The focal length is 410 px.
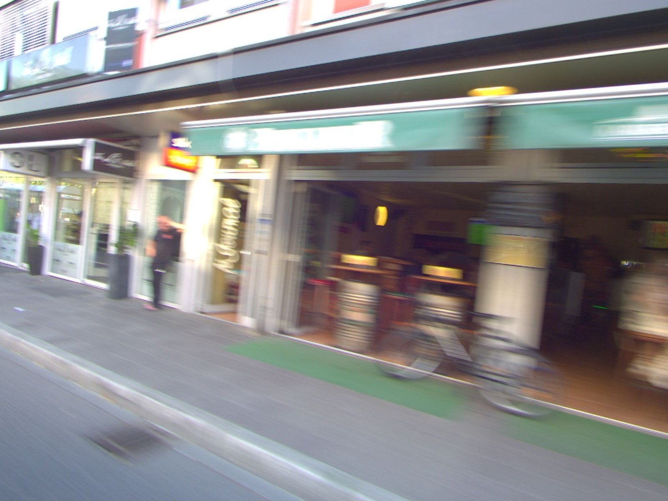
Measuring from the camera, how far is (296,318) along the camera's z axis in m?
6.96

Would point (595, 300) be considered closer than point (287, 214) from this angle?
No

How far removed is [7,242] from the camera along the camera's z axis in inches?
414

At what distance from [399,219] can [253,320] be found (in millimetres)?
9494

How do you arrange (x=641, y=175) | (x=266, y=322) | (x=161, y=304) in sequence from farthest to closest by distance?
(x=161, y=304), (x=266, y=322), (x=641, y=175)

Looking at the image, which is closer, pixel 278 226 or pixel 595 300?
pixel 278 226

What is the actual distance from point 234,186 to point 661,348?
6195 mm

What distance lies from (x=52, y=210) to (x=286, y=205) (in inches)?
266

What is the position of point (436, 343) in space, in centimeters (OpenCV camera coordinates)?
(111, 97, 448)

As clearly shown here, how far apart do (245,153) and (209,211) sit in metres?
3.20

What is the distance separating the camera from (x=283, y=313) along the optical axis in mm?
6058

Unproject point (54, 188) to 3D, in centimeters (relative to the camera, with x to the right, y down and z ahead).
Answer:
(-643, -137, 935)

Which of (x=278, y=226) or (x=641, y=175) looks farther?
(x=278, y=226)

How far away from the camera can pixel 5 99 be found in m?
8.18

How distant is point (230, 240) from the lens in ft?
24.1

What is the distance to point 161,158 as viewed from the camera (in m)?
7.36

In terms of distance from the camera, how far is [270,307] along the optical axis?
6.04 metres

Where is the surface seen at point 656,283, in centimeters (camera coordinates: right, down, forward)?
(312, 31, 407)

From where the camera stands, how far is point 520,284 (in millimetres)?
4360

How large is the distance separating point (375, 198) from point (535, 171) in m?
8.54

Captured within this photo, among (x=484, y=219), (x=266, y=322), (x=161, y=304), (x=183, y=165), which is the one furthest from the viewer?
(x=484, y=219)

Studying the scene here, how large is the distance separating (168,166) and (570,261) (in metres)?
8.69

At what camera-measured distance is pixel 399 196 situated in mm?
11842
